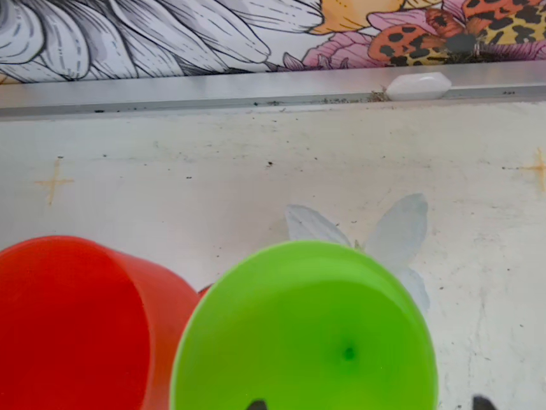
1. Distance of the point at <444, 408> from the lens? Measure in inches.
10.5 inches
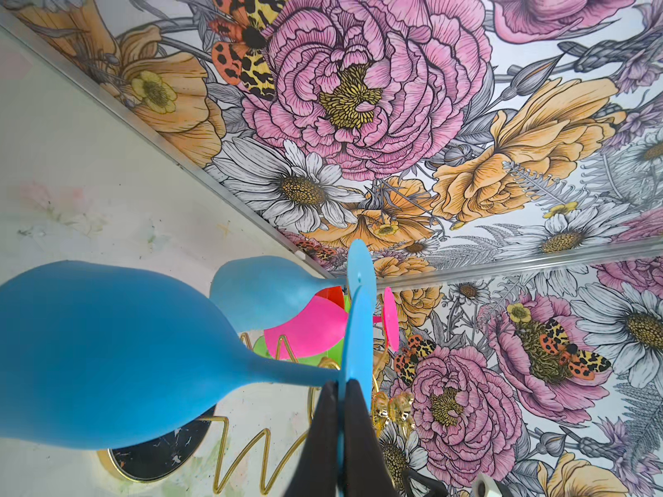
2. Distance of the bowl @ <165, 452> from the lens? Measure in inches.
14.5 inches
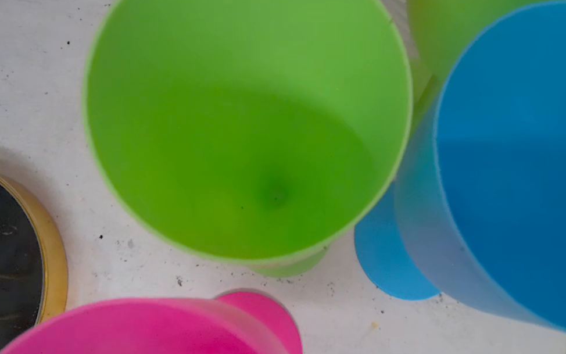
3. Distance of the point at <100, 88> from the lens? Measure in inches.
4.2 inches
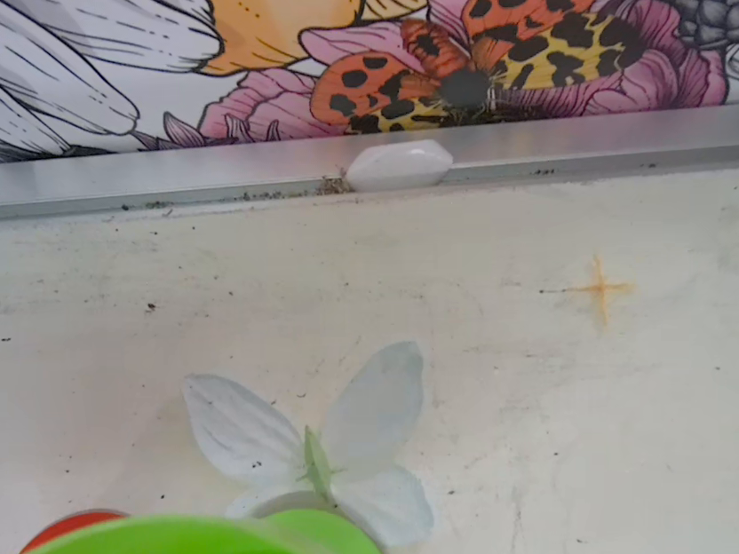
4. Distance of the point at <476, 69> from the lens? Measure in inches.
11.4 inches
